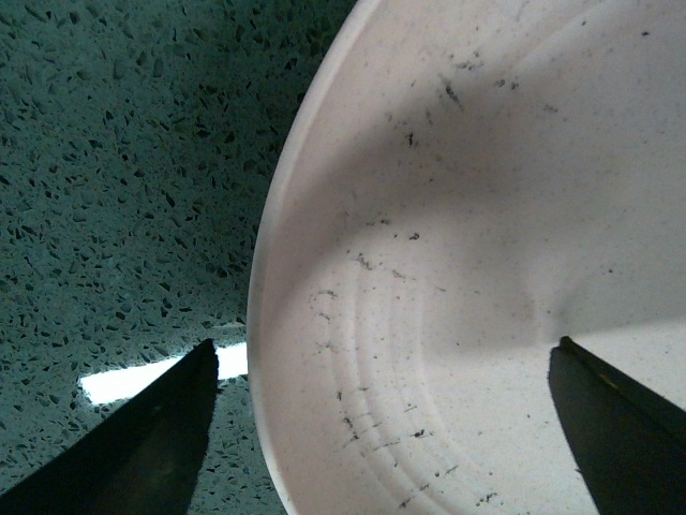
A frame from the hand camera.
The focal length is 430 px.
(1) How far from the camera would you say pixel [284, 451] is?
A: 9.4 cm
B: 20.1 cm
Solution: A: 9.4 cm
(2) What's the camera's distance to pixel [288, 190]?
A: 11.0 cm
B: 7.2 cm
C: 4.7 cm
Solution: B: 7.2 cm
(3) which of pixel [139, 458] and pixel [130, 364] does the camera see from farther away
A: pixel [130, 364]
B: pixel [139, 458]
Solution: A: pixel [130, 364]
